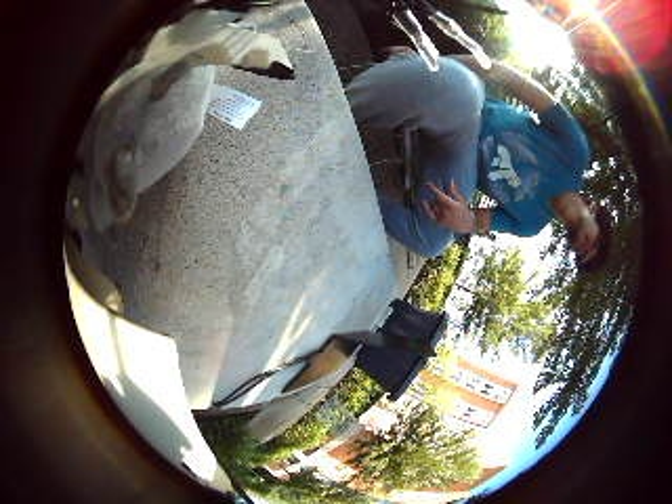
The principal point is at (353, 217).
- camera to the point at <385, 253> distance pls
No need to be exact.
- 17 inches
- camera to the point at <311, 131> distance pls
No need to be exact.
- 6 inches
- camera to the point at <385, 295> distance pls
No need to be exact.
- 24 inches
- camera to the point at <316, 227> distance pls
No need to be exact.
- 8 inches
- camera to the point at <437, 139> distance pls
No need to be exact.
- 15 inches
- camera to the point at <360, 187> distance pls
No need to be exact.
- 10 inches
